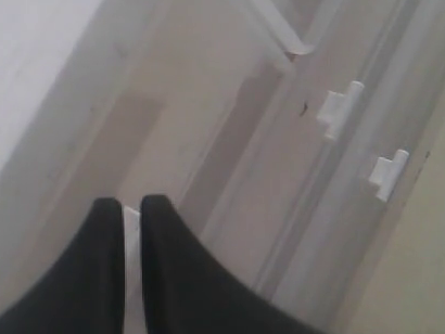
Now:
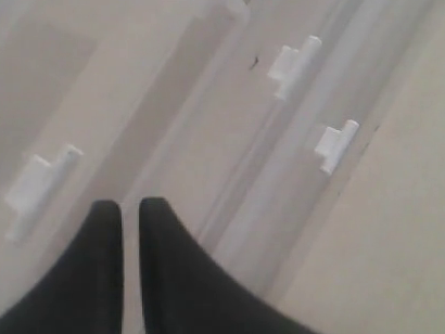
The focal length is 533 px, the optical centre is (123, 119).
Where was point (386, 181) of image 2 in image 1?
[442, 204]
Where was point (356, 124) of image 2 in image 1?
[406, 153]
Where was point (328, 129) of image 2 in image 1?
[379, 159]
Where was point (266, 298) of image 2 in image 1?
[336, 322]
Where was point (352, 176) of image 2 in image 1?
[408, 201]
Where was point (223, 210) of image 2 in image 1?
[287, 242]
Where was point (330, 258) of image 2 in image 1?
[394, 281]
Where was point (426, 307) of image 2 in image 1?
out of view
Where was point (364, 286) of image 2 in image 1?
[429, 306]
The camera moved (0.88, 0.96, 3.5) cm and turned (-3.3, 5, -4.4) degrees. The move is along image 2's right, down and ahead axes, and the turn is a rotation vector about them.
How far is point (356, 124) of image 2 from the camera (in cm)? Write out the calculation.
Match in image 1: (406, 153)
Lens distortion: small
With the camera's turn undone = (406, 153) rotated by (3.3, -5, 4.4) degrees = (346, 140)
Parallax in y = 140 - 124 = 16 px
Pixels from centre = 140 - 119 = 21 px
Depth = (focal length × move down - pixels from centre × move ahead) / parallax = (533 × 0.96 - 21 × 3.5) / 16 = (511.68 - 73.5) / 16 = 438.18 / 16 = 27.4 cm
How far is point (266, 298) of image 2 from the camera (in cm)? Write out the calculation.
Match in image 1: (336, 322)
Lens distortion: small
With the camera's turn undone = (336, 322) rotated by (3.3, -5, 4.4) degrees = (266, 295)
Parallax in y = 295 - 298 = -3 px, too small to triangulate
Estimated depth ≈ 29.3 cm
